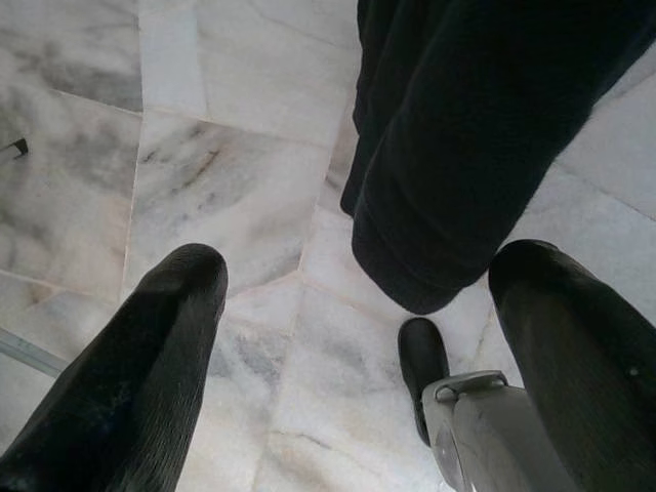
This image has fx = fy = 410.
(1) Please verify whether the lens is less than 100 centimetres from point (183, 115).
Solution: Yes
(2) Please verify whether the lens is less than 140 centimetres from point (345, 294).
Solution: Yes
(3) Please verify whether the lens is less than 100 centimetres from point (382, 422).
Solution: Yes
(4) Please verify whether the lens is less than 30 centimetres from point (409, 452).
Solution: No
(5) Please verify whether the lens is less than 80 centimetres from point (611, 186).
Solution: Yes
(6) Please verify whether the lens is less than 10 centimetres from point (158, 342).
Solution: Yes
